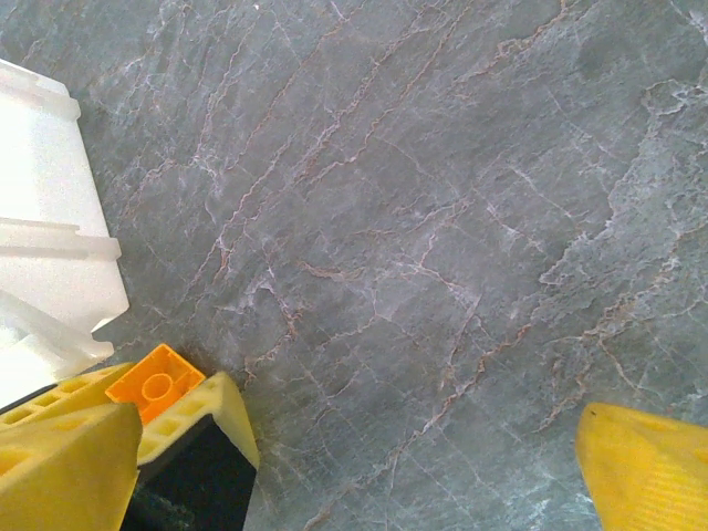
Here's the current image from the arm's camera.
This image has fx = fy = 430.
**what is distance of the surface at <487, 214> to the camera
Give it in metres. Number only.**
0.150

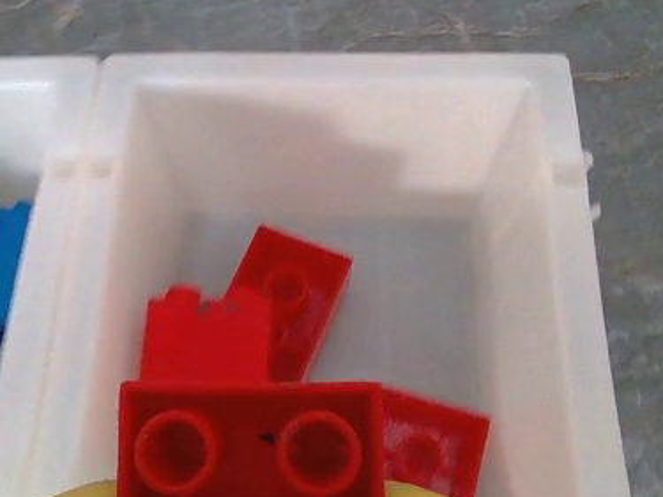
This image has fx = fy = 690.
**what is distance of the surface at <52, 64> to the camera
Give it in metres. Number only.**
0.178

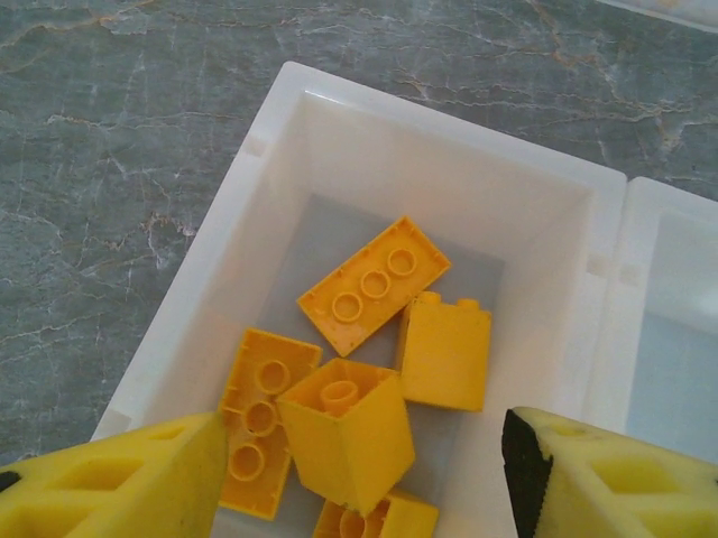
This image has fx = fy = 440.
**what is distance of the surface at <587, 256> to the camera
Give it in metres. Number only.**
0.132

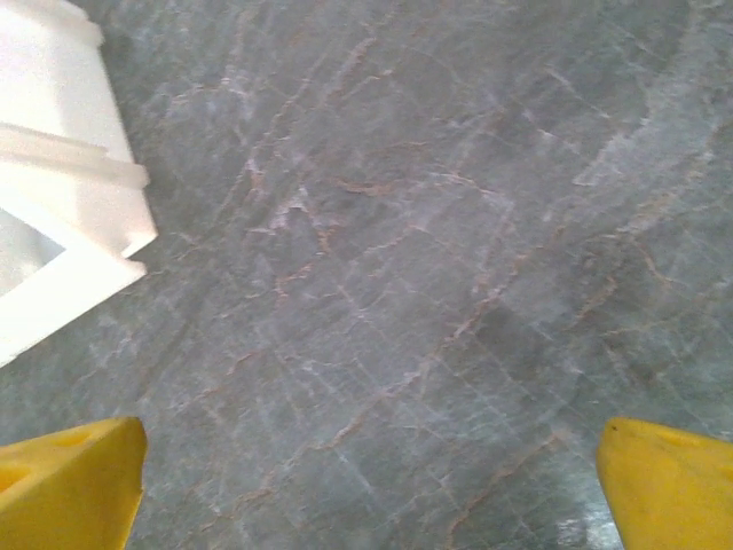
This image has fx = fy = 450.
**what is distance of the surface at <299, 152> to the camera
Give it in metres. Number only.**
0.197

